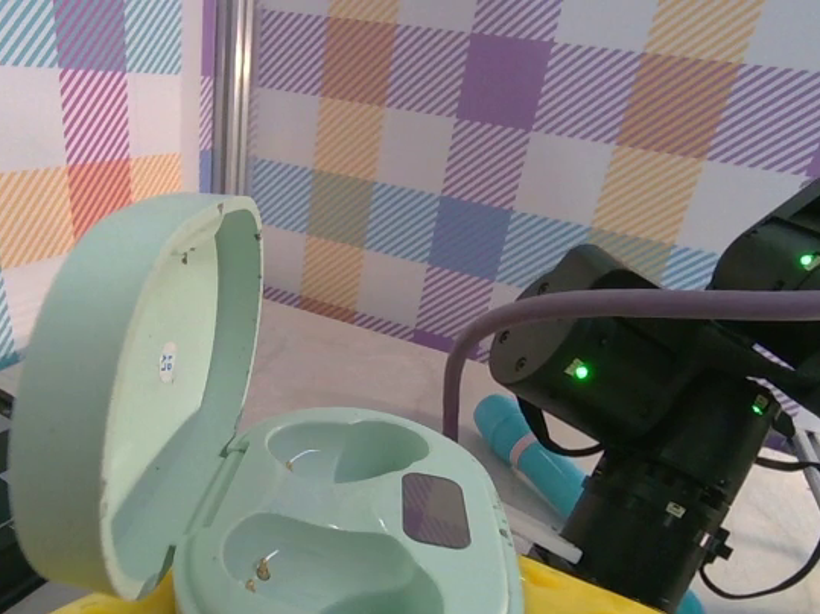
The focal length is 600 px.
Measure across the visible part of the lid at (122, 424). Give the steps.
Actual size ≈ 4.2 cm
Endpoints: (82, 585), (180, 194)
Size in pixels = sqrt((180 - 82)^2 + (585 - 194)^2) = 403 px
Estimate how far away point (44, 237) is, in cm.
59.4
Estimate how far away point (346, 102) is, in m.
0.73
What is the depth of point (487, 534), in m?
0.07
